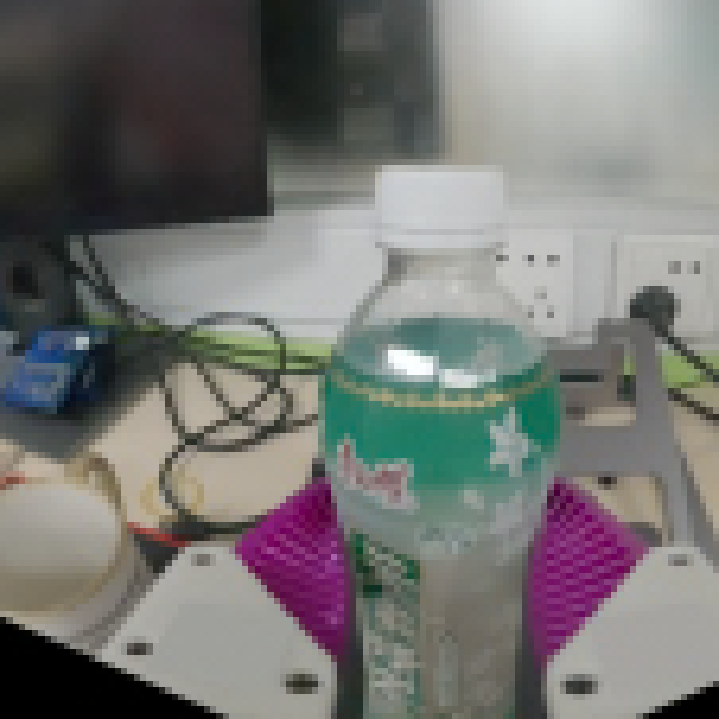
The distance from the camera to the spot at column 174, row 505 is 13.2 inches.
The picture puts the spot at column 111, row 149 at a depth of 14.5 inches.
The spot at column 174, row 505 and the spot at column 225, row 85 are 11.1 inches apart.
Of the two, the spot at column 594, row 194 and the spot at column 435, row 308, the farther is the spot at column 594, row 194.
